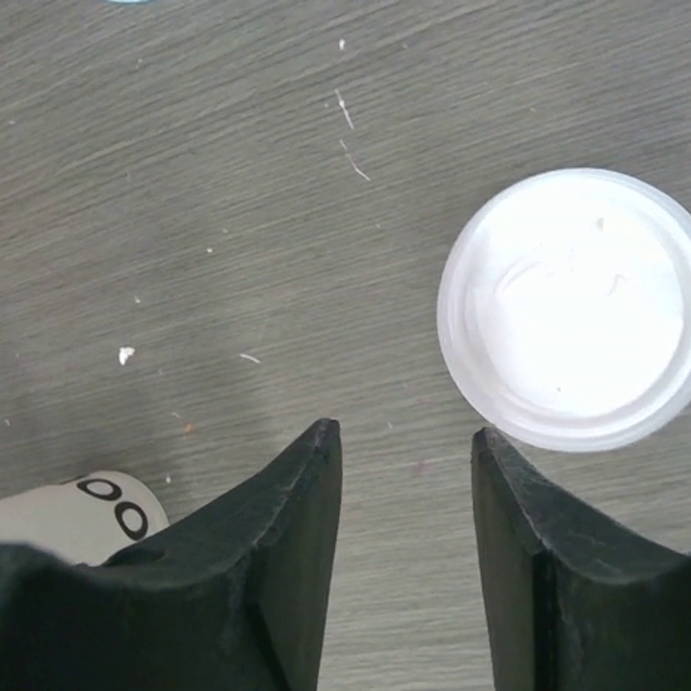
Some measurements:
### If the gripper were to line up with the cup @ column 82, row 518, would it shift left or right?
left

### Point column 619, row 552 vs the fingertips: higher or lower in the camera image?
lower

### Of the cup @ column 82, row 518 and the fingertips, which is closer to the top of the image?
the fingertips

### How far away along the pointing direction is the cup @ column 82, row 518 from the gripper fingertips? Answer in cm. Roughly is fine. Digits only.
4

